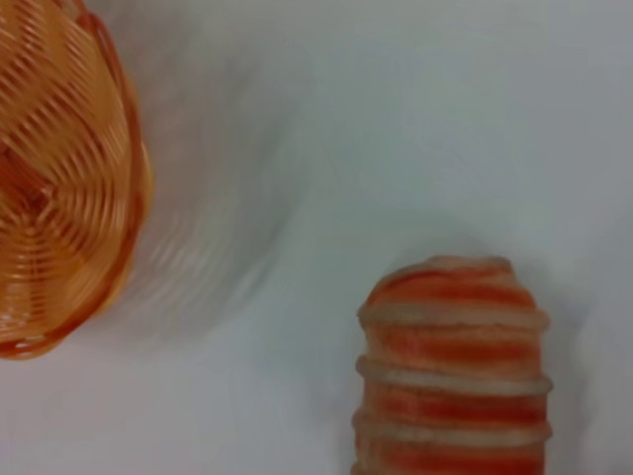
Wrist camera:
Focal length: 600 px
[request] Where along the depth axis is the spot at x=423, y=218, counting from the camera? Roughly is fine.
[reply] The depth is 0.22 m.
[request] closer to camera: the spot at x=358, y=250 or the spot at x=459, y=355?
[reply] It looks like the spot at x=459, y=355 is nearer.
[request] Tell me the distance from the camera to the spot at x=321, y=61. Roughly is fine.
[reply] That's 0.24 m.
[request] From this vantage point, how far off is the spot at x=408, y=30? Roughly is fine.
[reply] Roughly 0.24 m from the viewpoint.
